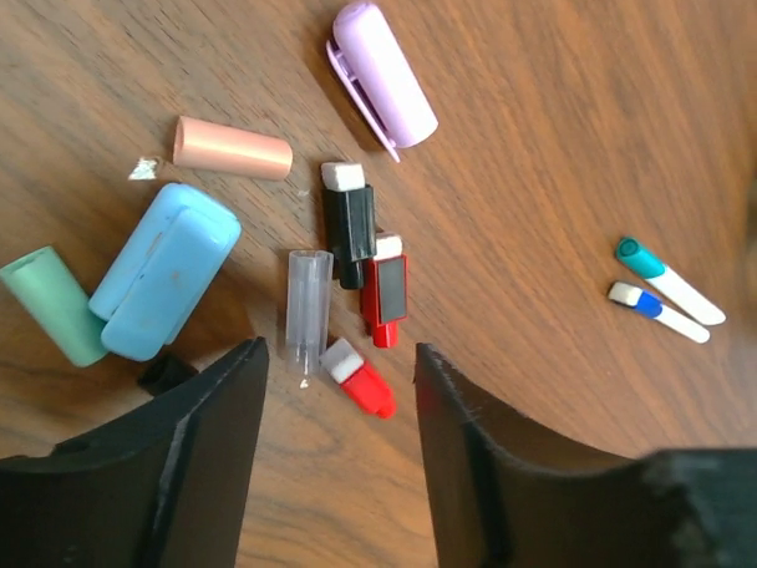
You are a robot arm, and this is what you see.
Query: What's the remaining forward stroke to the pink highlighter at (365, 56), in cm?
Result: 4.9
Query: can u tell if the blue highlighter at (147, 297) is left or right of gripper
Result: left
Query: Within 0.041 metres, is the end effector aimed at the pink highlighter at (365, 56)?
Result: No
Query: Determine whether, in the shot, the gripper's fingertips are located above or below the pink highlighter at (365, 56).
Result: Below
